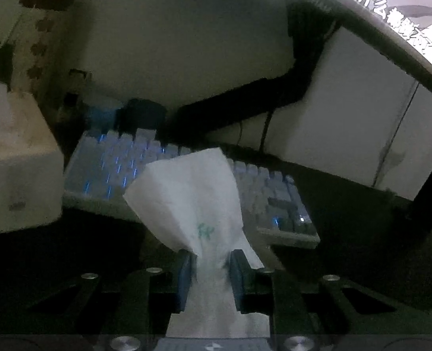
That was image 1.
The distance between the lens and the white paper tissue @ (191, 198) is 158 mm.
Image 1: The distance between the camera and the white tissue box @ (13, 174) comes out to 185 mm.
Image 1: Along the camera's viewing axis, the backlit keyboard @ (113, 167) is 307 mm out.
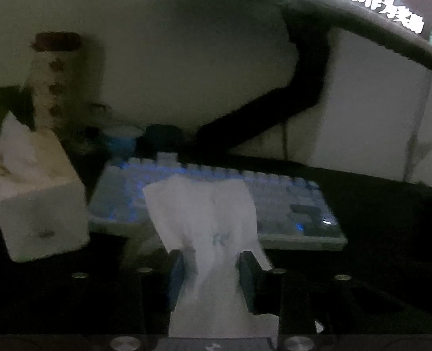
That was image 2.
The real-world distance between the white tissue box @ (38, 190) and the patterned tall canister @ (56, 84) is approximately 263 mm.
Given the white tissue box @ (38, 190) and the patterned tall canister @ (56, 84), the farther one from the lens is the patterned tall canister.
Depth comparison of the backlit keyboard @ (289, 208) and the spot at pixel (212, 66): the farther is the spot at pixel (212, 66).
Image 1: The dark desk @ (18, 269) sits 185 mm from the camera.
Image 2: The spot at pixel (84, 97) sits 483 mm from the camera.
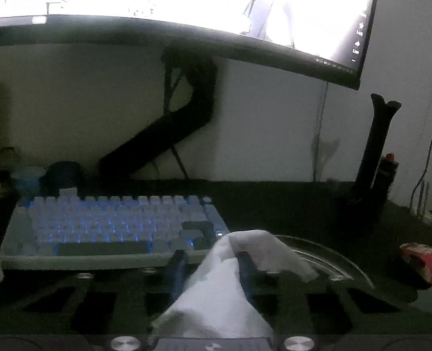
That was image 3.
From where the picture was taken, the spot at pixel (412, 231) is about 556 mm away.
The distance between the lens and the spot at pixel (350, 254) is 434 mm.
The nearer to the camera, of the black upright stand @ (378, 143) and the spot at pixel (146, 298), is the spot at pixel (146, 298).
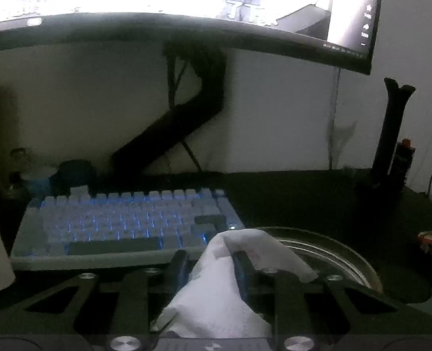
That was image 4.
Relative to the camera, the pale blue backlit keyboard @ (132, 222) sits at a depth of 365 mm.
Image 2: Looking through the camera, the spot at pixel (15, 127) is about 268 mm away.
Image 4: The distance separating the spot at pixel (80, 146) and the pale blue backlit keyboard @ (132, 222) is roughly 237 mm.
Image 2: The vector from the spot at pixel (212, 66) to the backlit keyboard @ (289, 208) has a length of 274 mm.
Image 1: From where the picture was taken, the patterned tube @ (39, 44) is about 342 mm away.
